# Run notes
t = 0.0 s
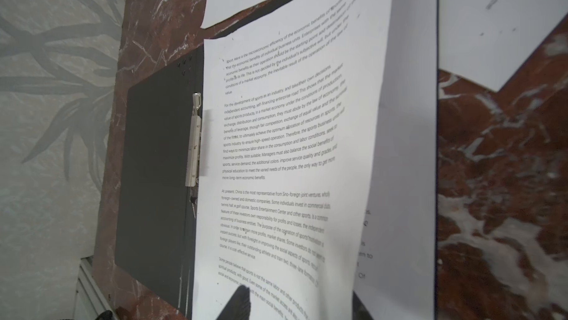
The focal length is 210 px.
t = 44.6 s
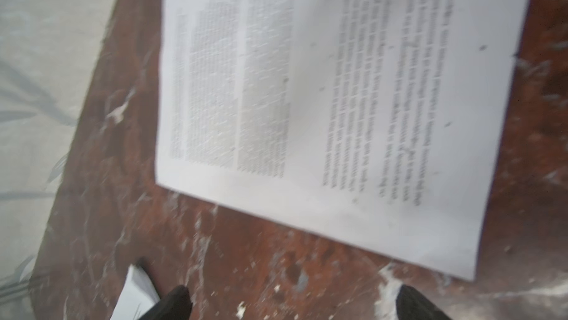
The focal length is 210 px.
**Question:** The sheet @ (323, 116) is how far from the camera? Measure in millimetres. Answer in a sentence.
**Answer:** The estimated depth of the sheet @ (323, 116) from the camera is 152 mm.

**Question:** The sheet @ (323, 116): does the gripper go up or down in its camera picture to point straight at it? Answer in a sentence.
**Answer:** For the fingers to point right at the sheet @ (323, 116), the wrist-cam view says move up.

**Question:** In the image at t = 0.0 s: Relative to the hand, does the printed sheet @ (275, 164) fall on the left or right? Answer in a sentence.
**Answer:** In the photo, the printed sheet @ (275, 164) is found to the left of the gripper.

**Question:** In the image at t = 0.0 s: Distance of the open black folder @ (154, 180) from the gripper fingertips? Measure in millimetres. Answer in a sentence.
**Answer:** The distance separating the open black folder @ (154, 180) from the fingertips is 304 mm.

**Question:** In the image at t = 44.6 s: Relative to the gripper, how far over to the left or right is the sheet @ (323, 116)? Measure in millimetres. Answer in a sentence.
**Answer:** The left/right displacement of the sheet @ (323, 116) relative to the tool tip is 25 mm to the right.

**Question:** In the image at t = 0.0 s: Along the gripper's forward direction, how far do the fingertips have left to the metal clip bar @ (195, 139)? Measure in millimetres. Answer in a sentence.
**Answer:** Moving straight along its axis, the tool tip reaches the level of the metal clip bar @ (195, 139) after 153 mm.

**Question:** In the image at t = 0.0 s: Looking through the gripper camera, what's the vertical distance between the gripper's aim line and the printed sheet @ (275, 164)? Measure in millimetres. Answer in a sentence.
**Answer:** In the gripper's frame, the printed sheet @ (275, 164)'s up/down displacement from the approach line is 14 mm up.

